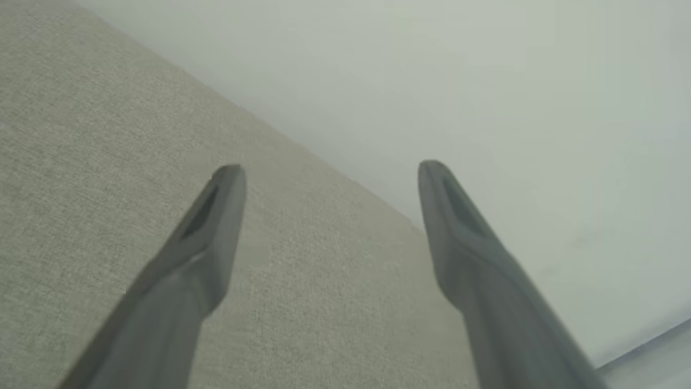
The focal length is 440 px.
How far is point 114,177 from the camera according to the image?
261 mm

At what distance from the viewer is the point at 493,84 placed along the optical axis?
64.2cm

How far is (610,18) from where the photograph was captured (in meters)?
0.59

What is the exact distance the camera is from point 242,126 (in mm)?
415

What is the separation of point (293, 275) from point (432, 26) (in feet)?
1.35

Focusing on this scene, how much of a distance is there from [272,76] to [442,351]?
1.317 feet

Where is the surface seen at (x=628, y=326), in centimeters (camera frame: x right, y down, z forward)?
(72.8, 33.9, 114.5)

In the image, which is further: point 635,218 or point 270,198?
point 635,218

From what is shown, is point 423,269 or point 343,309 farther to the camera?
point 423,269

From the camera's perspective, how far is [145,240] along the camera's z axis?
24.8 cm

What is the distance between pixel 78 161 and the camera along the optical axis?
250 mm

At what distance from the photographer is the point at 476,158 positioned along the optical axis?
72.7 cm

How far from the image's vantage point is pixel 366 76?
60.8 centimetres

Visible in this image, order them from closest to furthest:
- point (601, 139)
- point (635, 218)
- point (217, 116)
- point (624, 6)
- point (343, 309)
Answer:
point (343, 309), point (217, 116), point (624, 6), point (601, 139), point (635, 218)

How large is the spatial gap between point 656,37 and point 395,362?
0.63m

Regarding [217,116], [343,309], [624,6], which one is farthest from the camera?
[624,6]

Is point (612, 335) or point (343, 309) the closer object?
point (343, 309)

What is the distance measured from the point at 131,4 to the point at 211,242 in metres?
0.54

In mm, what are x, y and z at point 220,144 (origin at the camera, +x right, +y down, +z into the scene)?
(-103, -42, 361)

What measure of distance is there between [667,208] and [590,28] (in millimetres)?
483

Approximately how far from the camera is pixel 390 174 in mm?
726

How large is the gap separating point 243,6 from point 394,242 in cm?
33.9

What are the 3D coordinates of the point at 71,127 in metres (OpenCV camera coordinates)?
(-0.165, -0.040, 0.262)
